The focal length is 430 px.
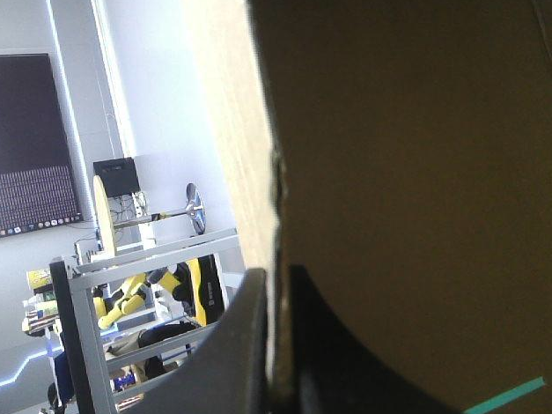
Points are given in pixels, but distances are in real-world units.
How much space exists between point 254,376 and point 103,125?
506.0 centimetres

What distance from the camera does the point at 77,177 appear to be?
4.572m

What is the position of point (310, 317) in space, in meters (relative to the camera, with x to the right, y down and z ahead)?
(0.007, 0.022, 0.089)

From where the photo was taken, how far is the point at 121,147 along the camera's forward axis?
15.608 feet

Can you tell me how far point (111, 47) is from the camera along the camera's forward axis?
182.77 inches

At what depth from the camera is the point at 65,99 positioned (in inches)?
179.66

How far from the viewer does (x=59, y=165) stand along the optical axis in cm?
451.7

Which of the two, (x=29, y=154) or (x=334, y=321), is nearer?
(x=334, y=321)

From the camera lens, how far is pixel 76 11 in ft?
15.112

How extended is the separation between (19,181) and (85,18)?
6.175 feet

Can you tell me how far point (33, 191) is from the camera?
4.379 metres

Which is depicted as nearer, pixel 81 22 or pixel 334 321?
pixel 334 321

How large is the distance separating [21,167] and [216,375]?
16.338ft

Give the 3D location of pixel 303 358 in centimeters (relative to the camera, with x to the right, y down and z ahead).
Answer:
(0.5, 2.6, 7.6)

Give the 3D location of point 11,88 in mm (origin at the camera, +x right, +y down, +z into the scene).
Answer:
(-2649, -1192, 4346)

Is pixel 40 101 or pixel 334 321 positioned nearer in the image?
pixel 334 321

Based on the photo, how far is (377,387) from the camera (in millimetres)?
67

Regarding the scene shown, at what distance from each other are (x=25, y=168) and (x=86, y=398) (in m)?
3.736

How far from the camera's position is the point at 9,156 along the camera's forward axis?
169.25 inches

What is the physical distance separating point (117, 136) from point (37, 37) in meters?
1.263

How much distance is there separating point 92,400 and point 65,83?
4.083 metres
